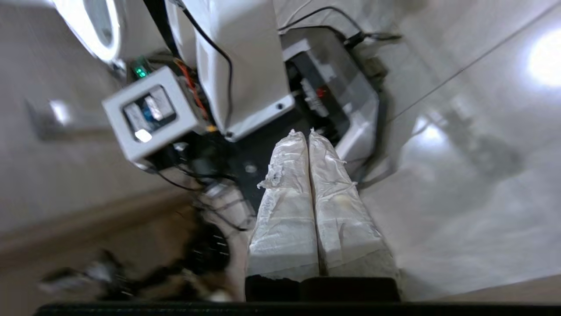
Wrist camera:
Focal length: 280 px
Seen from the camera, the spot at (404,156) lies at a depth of 926 millimeters.
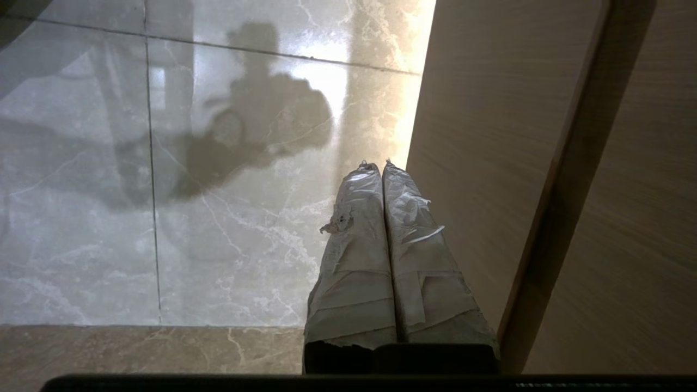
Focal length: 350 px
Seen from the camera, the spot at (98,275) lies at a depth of 698 millimeters.
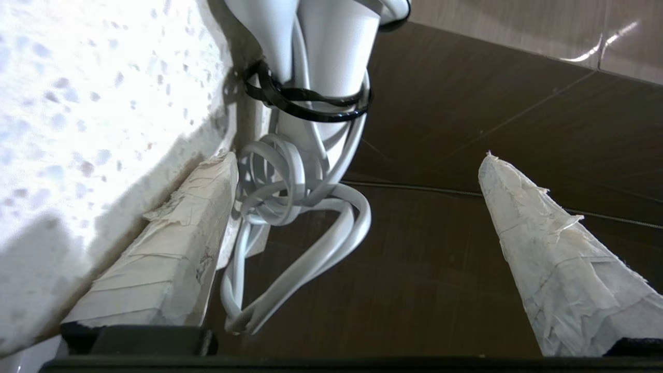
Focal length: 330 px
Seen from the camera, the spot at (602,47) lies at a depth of 334 millimeters.
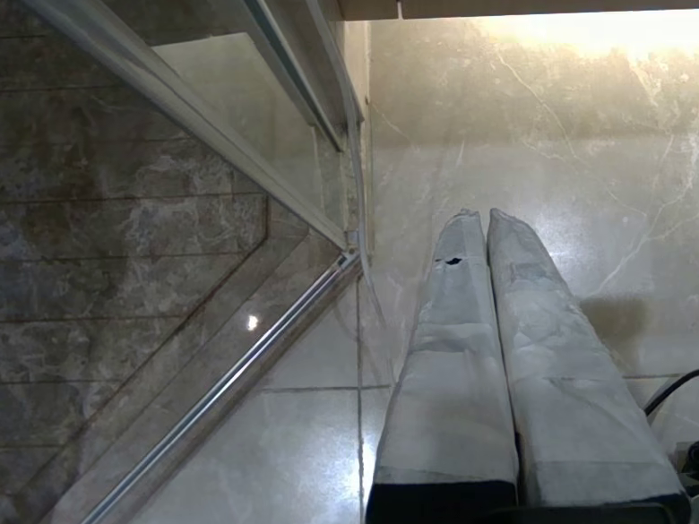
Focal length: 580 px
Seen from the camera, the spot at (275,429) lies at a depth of 797 millimeters.
